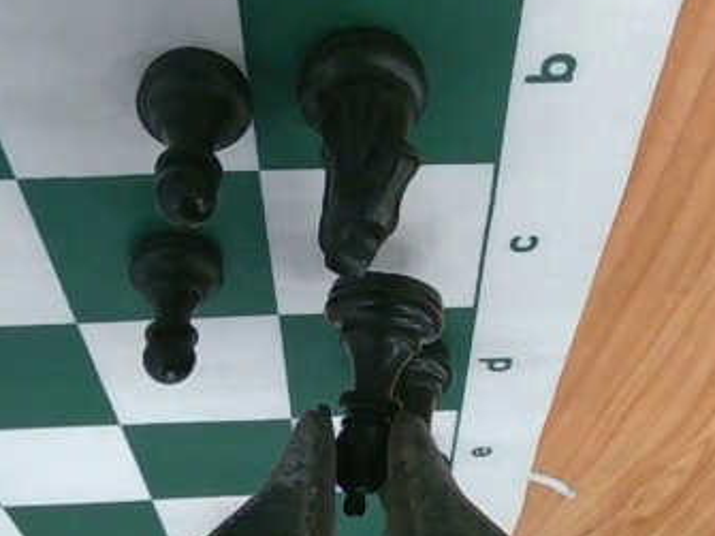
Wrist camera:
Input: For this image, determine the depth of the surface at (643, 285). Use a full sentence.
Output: The distance from the camera to the surface at (643, 285) is 6.8 inches.
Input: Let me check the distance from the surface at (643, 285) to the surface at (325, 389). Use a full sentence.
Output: Between the surface at (643, 285) and the surface at (325, 389), the distance is 2.6 inches.
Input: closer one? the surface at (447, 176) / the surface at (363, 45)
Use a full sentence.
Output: Looking at the surface at (447, 176) and the surface at (363, 45), the camera sits closer to the surface at (363, 45).
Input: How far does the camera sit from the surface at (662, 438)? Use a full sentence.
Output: In camera coordinates, the surface at (662, 438) has a depth of 8.6 inches.
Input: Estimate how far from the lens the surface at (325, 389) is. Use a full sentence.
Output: Seen from the camera, the surface at (325, 389) lies at a depth of 7.5 inches.
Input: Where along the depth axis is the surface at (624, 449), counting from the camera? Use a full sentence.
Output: The distance between the lens and the surface at (624, 449) is 8.7 inches.
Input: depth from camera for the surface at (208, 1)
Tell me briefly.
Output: The surface at (208, 1) is at a depth of 4.7 inches.
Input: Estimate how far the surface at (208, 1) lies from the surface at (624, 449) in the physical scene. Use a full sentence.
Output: In the real scene, the surface at (624, 449) and the surface at (208, 1) are separated by 6.1 inches, point to point.
